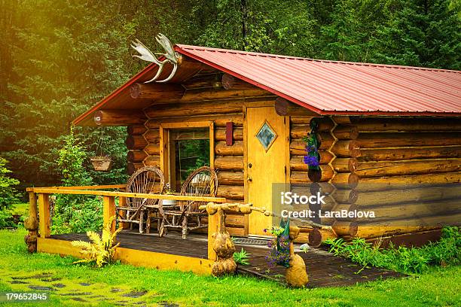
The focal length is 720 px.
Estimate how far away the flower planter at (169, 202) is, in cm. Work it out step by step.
Endpoints: (161, 202), (176, 203)
Real size ≈ 28.3 cm
Size in pixels = √((176 − 161)² + (203 − 202)²) = 15 px
Distance = focal length × real size / size in pixels = 720 × 28.3 / 15 = 1358.4 cm
